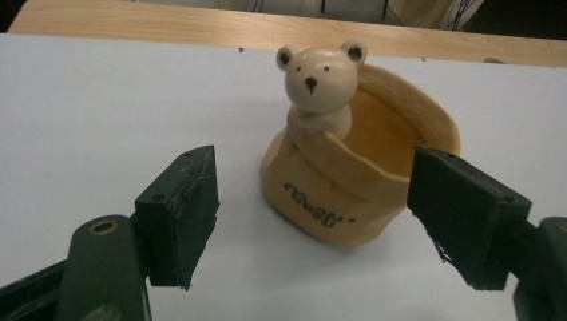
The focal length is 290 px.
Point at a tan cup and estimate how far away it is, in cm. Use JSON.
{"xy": [336, 181], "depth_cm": 13.3}
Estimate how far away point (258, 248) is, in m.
0.17
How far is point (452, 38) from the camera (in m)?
0.41
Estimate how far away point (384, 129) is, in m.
0.17
